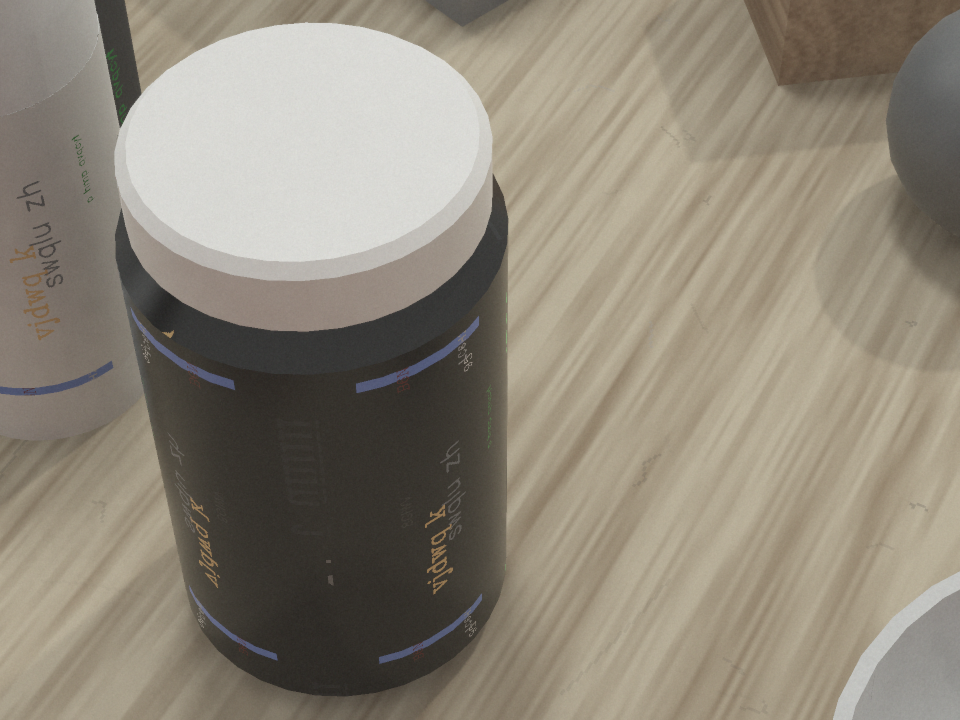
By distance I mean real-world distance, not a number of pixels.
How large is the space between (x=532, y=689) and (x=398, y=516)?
0.06m

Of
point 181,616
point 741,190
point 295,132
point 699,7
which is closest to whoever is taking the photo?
point 295,132

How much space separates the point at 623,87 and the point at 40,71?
184 mm

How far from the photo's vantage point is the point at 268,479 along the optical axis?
12.46 inches

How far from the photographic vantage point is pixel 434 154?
0.30 meters

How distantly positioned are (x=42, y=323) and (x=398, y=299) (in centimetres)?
12.1

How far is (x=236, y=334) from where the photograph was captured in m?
0.30

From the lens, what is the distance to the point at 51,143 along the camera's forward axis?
0.36 meters

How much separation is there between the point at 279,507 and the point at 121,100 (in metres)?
0.16

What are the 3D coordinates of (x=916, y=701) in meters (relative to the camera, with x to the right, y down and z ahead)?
(0.077, 0.060, 0.341)

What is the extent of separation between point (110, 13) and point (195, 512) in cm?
14.6

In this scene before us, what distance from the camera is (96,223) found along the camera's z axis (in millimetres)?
380

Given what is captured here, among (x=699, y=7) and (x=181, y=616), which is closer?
(x=181, y=616)

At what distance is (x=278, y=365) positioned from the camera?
29.5cm

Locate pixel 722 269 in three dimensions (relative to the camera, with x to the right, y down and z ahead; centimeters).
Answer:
(5.6, -2.1, 44.7)

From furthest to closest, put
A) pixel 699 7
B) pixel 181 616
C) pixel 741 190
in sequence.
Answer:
pixel 699 7
pixel 741 190
pixel 181 616

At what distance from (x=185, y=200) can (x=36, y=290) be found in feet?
0.33

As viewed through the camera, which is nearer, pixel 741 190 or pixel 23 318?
pixel 23 318

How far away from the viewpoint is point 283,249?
0.28 m

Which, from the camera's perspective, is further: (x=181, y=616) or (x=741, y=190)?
(x=741, y=190)

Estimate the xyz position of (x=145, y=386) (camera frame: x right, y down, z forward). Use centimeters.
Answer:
(-5.6, 0.4, 32.6)

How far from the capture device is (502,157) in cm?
47.2

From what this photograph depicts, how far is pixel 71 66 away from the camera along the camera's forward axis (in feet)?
1.16
